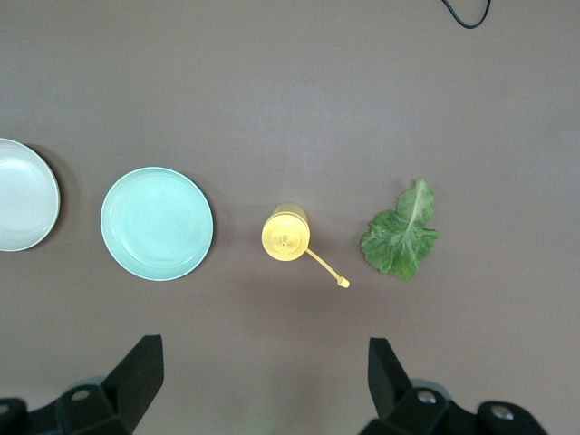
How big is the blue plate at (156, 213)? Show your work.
True span: about 19.9 cm
Edge pixels: (156, 167), (156, 280)
Span in the image = 280 - 167 = 113 px
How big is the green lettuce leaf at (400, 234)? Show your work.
True span: about 16.2 cm
Edge pixels: (378, 270), (430, 190)
Span in the image = sqrt((430 - 378)^2 + (270 - 190)^2) = 95 px
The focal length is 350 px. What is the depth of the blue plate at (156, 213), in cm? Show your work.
Depth = focal length * true span / span in the image = 350 * 19.9 / 113 = 61.6 cm
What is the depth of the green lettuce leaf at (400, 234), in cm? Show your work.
Depth = focal length * true span / span in the image = 350 * 16.2 / 95 = 59.7 cm
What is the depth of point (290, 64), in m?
0.581
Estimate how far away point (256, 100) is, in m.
0.591
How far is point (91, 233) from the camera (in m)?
0.636
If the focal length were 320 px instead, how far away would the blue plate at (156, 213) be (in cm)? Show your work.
Depth = focal length * true span / span in the image = 320 * 19.9 / 113 = 56.4 cm
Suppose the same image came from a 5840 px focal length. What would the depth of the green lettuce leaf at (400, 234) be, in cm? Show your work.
Depth = focal length * true span / span in the image = 5840 * 16.2 / 95 = 995.9 cm
